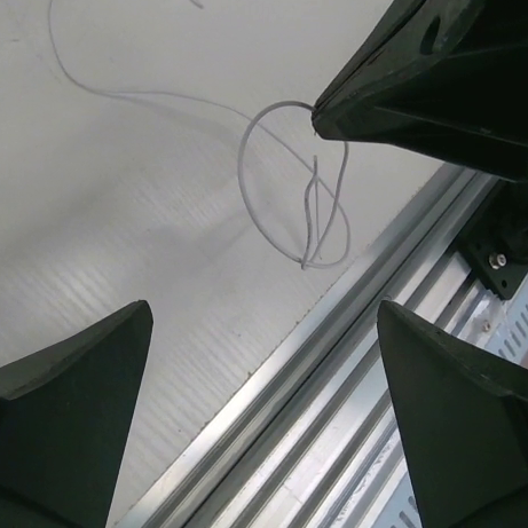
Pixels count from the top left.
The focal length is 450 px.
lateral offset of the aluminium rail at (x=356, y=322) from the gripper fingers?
right by 6.2 centimetres
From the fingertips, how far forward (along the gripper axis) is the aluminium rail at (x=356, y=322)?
7.9 centimetres
